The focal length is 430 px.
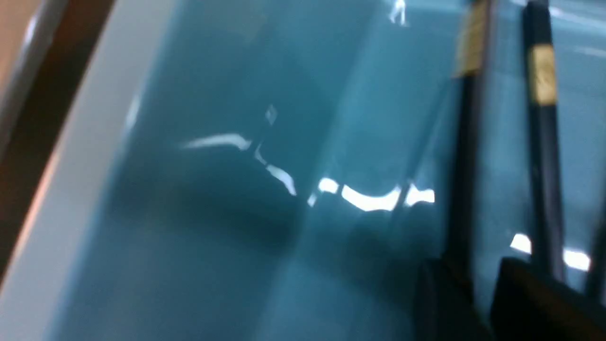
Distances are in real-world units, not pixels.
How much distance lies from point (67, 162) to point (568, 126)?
0.456ft

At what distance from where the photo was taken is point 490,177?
0.439 ft

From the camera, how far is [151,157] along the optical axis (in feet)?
0.357

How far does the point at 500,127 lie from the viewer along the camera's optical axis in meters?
0.138

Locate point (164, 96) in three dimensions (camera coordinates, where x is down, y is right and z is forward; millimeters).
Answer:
(-20, -36, 105)

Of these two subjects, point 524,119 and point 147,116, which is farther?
point 524,119

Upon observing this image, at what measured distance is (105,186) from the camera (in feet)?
0.323

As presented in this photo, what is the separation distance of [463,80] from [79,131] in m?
0.113

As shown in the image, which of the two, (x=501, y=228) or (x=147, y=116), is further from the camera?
(x=501, y=228)

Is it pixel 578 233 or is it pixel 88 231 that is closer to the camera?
pixel 88 231

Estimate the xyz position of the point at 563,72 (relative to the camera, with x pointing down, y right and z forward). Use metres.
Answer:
(-0.034, 0.081, 0.138)

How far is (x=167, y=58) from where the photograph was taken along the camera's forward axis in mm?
103

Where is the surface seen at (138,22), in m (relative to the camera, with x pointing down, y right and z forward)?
(-0.035, -0.039, 0.096)

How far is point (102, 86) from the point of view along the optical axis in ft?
0.306

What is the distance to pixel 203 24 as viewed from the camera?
0.107m

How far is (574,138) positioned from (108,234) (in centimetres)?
13.6

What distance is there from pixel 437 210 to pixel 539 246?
0.031 m

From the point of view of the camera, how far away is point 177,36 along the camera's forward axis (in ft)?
0.336

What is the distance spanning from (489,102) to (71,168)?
121mm

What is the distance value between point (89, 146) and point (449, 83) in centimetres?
10.8

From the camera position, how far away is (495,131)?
138 mm
